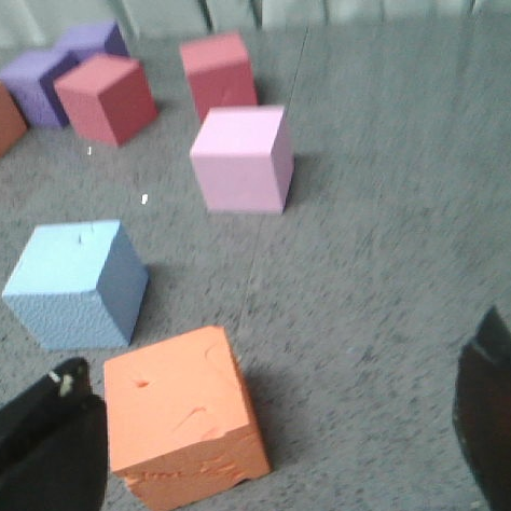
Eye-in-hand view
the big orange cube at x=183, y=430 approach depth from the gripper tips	3.8 inches
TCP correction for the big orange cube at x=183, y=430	left: 1.6 inches, then down: 3.6 inches
